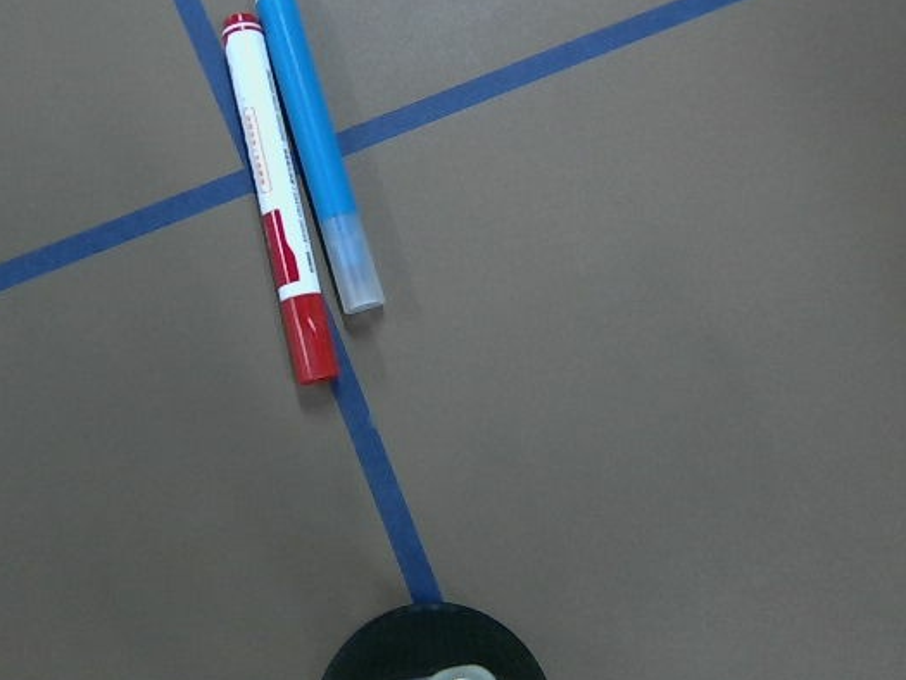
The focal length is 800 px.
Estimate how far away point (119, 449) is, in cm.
28.6
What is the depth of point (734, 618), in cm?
27.6
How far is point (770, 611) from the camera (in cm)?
27.7
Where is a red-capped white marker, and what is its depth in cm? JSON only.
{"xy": [244, 40], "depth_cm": 30.1}
